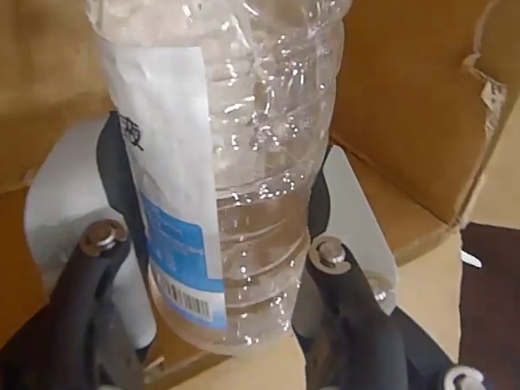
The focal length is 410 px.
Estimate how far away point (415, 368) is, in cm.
7.3
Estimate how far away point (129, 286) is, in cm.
9.4
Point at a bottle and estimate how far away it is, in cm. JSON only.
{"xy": [222, 42], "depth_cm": 7.8}
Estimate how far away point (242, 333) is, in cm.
12.9
